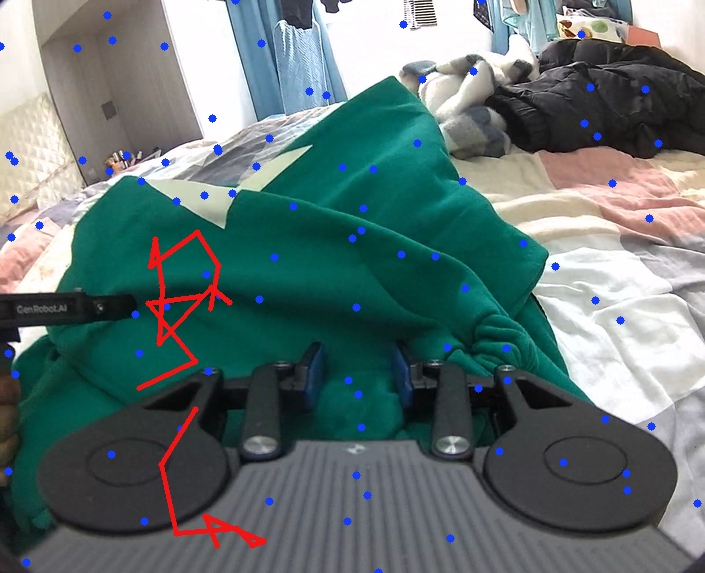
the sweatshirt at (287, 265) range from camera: 6 inches
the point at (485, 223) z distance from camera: 6 inches
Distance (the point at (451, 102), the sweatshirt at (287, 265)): 13 inches
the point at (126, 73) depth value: 42 inches
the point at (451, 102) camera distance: 14 inches
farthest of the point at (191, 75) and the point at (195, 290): the point at (191, 75)
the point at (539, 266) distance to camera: 6 inches
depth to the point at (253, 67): 70 inches
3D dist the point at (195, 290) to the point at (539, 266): 7 inches
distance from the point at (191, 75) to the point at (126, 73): 14 inches
